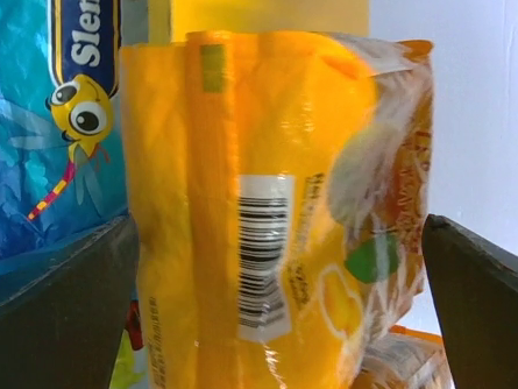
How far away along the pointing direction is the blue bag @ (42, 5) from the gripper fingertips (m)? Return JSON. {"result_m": 0.141}
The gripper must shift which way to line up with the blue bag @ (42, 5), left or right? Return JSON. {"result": "left"}
